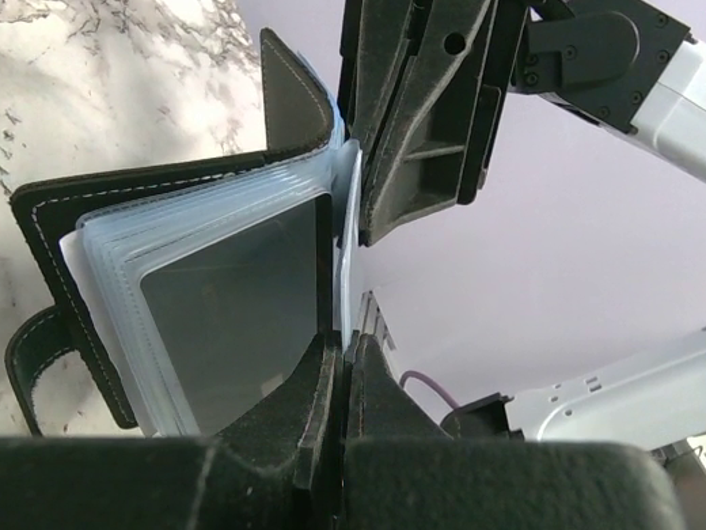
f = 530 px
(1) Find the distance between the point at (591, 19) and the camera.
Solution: 25.3 cm.
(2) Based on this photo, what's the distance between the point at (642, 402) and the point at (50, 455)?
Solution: 38.3 cm.
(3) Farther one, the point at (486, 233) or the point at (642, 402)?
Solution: The point at (486, 233).
